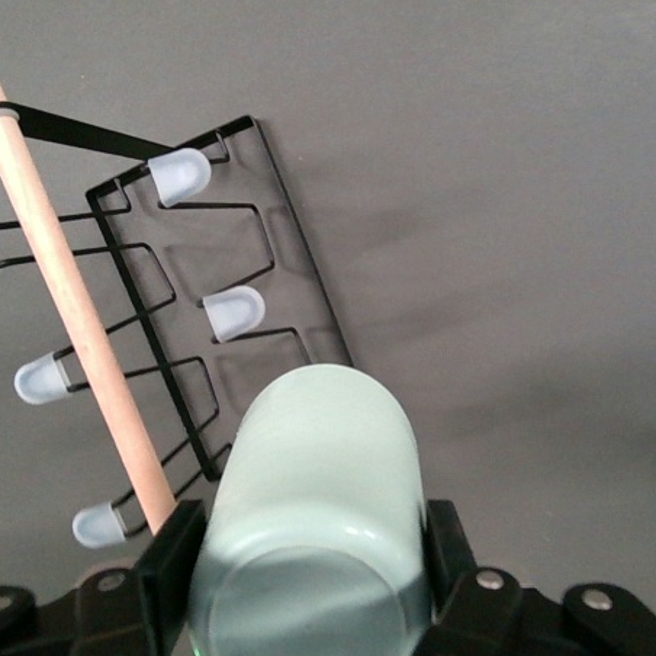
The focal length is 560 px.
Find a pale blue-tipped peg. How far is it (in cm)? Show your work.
Pixel: (180, 173)
Edges: (156, 184), (209, 166)
Size in the image = sqrt((209 - 156)^2 + (184 - 166)^2) = 56 px
True size ≈ 2.4 cm
Distance from the camera = focal length * true size / size in the image = 560 * 2.4 / 56 = 24.0 cm
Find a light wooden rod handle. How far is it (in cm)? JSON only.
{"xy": [3, 137], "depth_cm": 21.5}
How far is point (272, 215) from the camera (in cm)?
38.6
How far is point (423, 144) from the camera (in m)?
0.37
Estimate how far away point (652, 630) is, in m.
0.10
